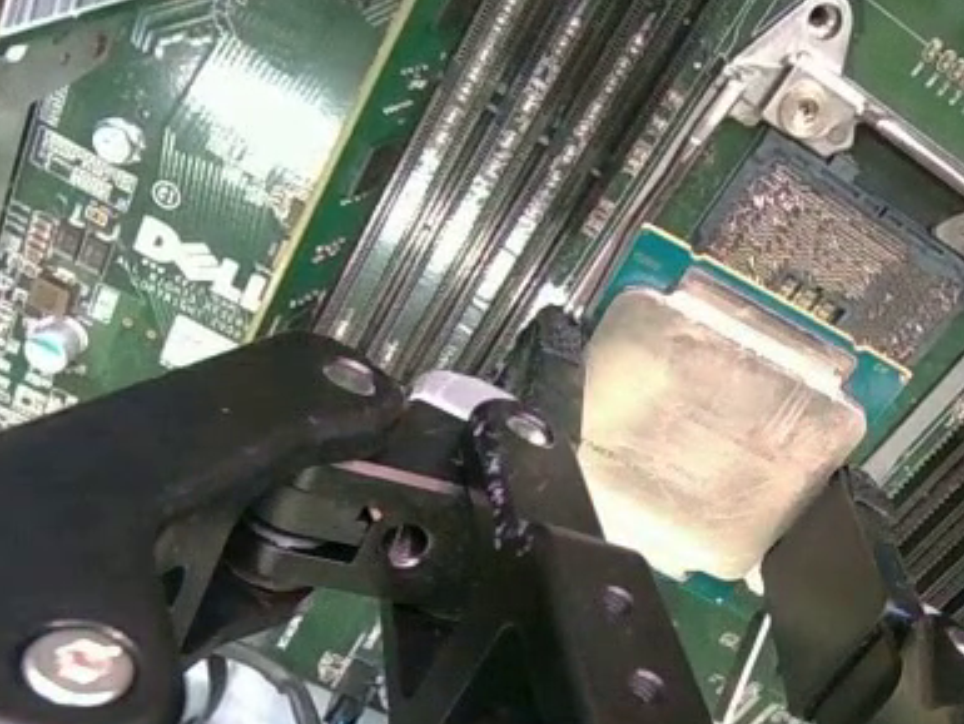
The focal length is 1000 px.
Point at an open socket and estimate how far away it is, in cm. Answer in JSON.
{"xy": [872, 216], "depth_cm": 17.6}
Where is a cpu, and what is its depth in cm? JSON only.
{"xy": [709, 419], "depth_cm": 14.5}
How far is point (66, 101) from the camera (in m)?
0.171
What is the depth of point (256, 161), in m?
0.177
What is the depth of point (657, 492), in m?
0.153
